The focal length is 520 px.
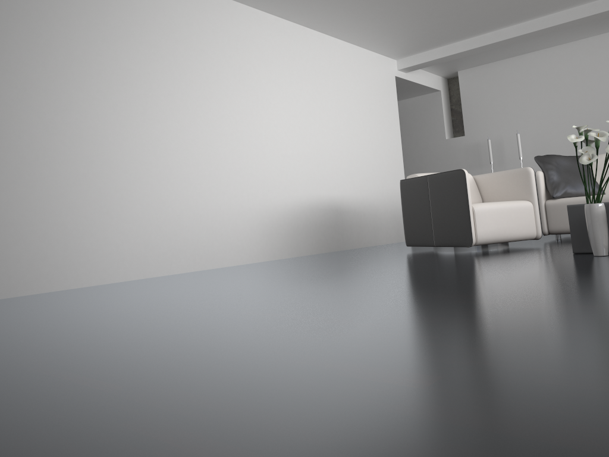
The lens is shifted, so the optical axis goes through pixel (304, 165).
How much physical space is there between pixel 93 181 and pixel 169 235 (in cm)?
74

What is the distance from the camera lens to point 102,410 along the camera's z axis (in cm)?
97

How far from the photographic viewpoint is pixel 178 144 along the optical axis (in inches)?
170

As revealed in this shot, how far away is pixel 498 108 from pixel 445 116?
2.85 feet

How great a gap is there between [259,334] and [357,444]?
2.78 feet

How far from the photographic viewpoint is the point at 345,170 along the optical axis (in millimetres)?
6071

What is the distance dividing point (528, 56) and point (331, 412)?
755 cm

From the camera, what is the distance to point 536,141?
7328mm

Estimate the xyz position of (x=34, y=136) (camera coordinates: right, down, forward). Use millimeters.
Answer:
(-1784, -192, 3463)

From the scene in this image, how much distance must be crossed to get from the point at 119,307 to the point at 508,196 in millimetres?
3444

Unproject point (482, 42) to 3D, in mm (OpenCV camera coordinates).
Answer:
(2220, -1533, 6526)

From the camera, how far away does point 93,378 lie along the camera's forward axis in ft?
3.93

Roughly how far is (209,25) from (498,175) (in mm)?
2936

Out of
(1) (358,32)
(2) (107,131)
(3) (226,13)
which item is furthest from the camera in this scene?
(1) (358,32)

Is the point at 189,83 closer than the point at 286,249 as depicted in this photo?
Yes

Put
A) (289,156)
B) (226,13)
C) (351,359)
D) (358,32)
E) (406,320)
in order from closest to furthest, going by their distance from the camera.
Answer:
(351,359) < (406,320) < (226,13) < (289,156) < (358,32)

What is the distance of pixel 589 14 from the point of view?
5.75 metres

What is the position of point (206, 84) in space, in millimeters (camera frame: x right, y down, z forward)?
(-867, -716, 4643)

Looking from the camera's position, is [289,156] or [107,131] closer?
[107,131]

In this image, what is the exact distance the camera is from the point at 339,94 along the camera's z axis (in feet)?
20.3

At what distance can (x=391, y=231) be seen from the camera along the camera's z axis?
21.8 feet

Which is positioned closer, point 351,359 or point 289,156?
point 351,359

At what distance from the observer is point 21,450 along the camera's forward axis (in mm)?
804
